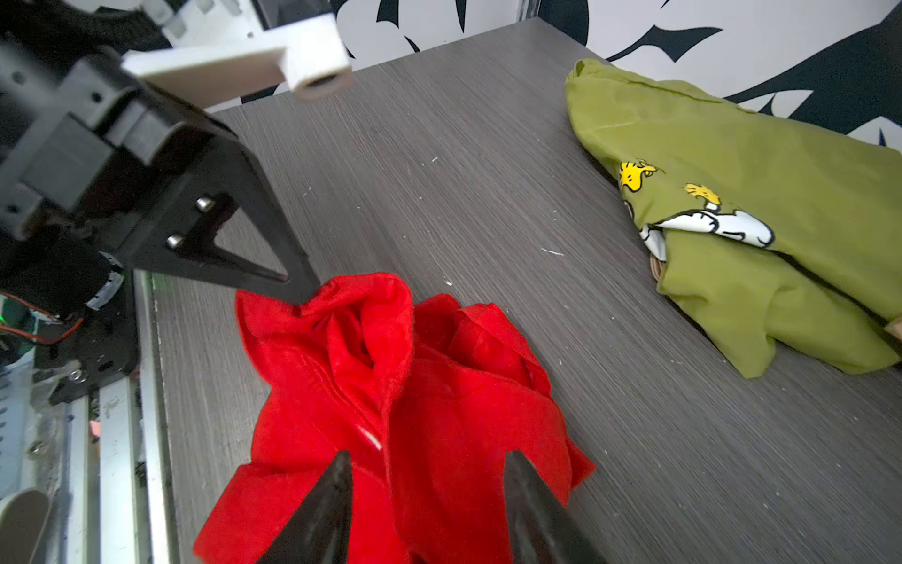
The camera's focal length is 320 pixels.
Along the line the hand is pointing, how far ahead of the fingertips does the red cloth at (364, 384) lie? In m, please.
0.072

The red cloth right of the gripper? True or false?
false

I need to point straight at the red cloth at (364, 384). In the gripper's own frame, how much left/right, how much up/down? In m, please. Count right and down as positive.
(-0.036, 0.038)

